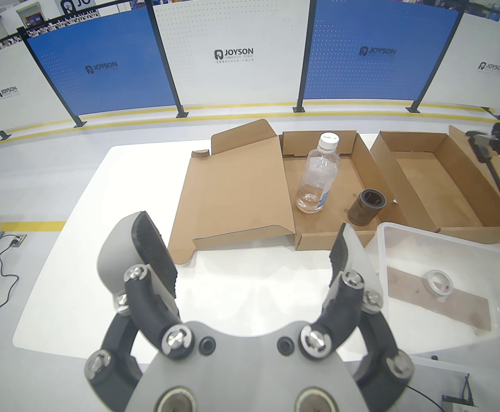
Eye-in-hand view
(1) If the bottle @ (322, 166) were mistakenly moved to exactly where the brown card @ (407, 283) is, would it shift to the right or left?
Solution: Right
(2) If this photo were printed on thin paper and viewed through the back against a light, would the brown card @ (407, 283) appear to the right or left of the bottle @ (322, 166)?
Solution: Left
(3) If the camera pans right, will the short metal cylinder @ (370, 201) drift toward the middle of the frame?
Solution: Yes
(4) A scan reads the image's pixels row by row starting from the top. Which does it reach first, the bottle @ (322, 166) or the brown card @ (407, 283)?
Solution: The bottle
